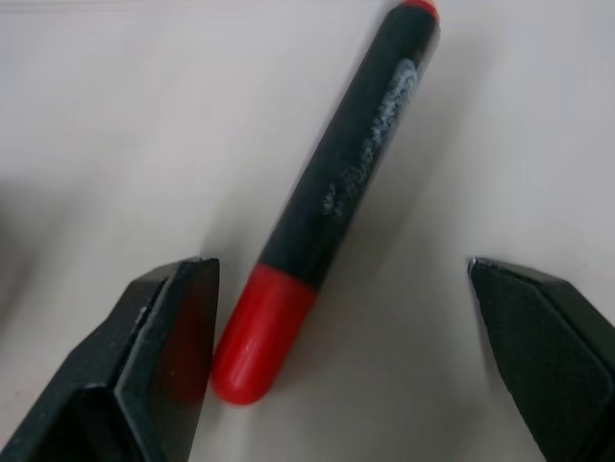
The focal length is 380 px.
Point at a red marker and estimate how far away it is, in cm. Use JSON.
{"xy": [289, 273], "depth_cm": 8.9}
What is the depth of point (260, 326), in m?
0.09
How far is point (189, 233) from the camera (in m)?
0.11
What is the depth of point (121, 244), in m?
0.11
